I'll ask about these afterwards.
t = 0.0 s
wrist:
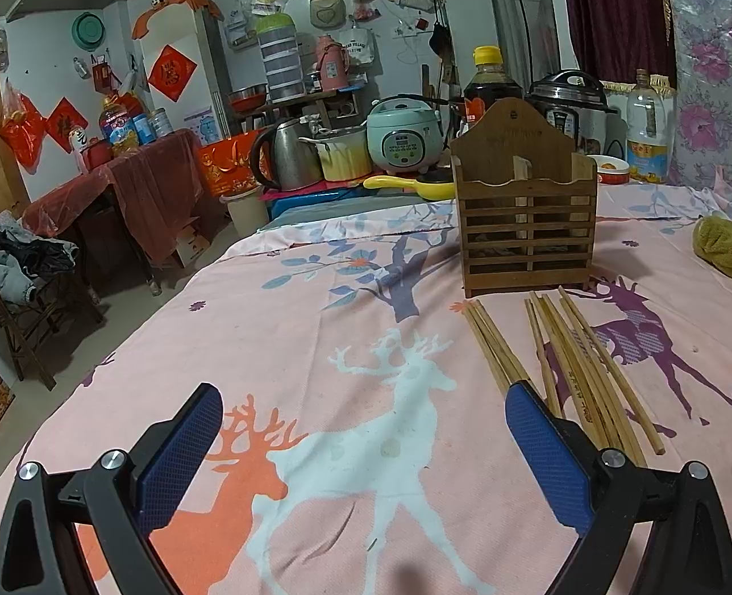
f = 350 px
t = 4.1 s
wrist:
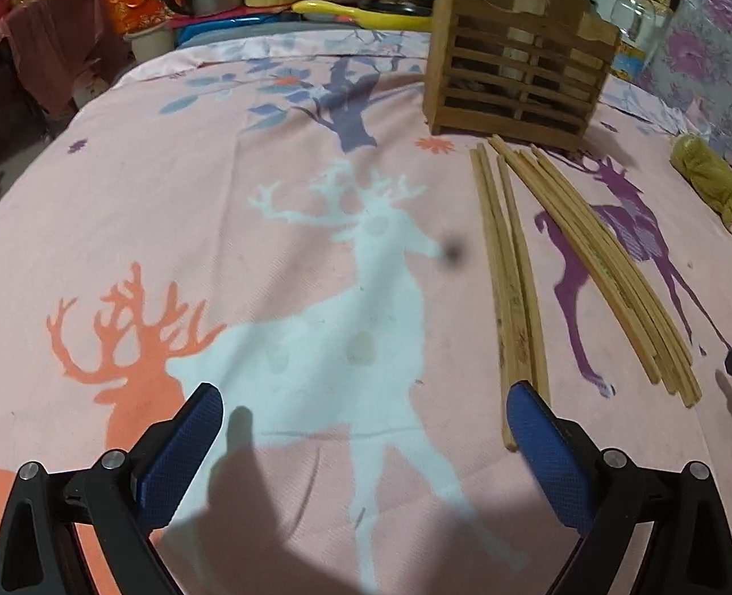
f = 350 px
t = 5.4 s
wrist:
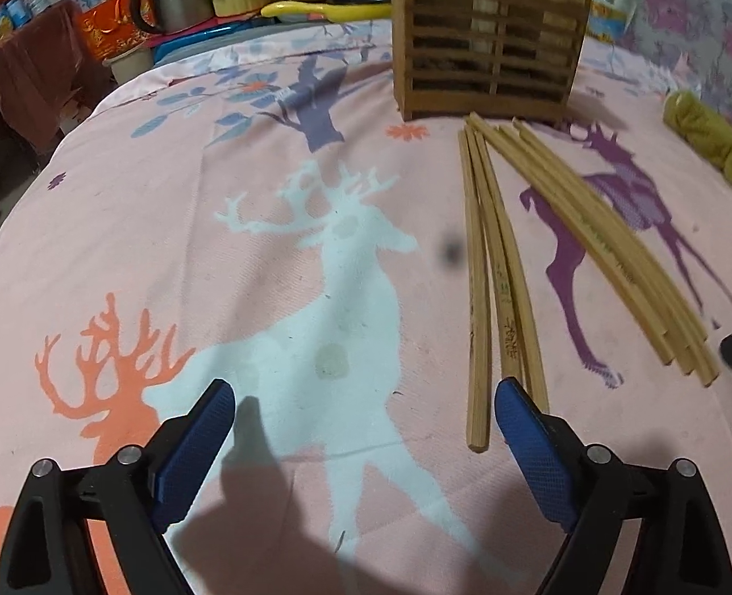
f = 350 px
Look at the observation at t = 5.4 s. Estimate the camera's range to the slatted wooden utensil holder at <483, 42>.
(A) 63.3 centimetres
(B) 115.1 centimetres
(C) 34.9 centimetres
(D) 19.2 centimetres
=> (D) 19.2 centimetres
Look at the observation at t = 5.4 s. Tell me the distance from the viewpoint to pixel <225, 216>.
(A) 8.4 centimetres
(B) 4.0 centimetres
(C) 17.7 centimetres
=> (C) 17.7 centimetres
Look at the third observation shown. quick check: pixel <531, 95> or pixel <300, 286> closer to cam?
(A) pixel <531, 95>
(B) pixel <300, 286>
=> (B) pixel <300, 286>
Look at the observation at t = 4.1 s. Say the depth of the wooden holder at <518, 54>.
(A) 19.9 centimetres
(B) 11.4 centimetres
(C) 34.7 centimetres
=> (A) 19.9 centimetres
